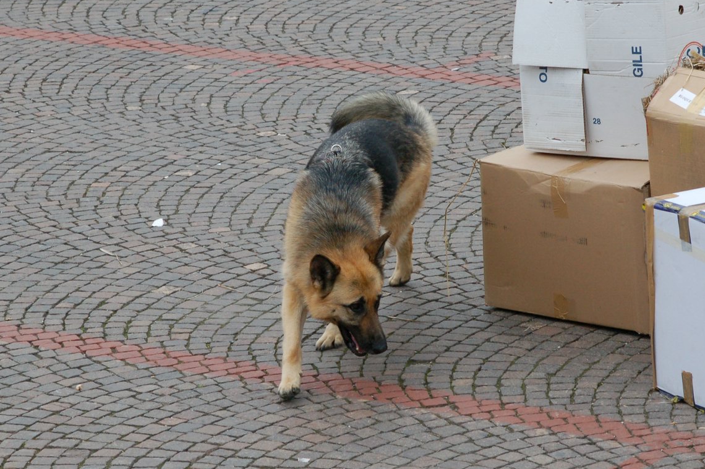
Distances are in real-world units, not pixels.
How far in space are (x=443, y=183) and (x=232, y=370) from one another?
4.61 meters

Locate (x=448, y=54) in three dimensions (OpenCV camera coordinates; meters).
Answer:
(0.93, -1.74, 22.39)

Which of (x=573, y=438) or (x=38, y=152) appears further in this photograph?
(x=38, y=152)

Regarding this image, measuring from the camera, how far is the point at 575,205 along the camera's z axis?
13014 millimetres

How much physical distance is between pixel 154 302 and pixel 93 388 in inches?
75.7

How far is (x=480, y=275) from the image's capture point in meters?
15.1

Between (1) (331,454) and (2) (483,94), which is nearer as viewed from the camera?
(1) (331,454)

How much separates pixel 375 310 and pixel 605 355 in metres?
1.42

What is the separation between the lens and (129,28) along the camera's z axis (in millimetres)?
24808

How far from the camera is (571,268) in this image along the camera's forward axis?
13.3 metres

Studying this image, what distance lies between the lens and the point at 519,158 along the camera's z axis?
13.7m

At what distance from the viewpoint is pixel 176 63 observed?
22820 millimetres

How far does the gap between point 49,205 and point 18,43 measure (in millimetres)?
7157

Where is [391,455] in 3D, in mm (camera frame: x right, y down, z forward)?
(188, 1074, 11294)

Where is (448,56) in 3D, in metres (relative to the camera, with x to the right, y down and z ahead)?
(0.92, -1.71, 22.28)

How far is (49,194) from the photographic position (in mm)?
17845

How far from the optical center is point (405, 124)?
14.7 m

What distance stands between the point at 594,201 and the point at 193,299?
122 inches

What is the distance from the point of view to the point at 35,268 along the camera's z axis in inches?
616

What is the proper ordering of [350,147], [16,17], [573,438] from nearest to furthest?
[573,438], [350,147], [16,17]

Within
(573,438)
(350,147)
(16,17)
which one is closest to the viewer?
(573,438)

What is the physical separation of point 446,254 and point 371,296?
3536 millimetres

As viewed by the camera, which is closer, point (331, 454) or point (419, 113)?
point (331, 454)
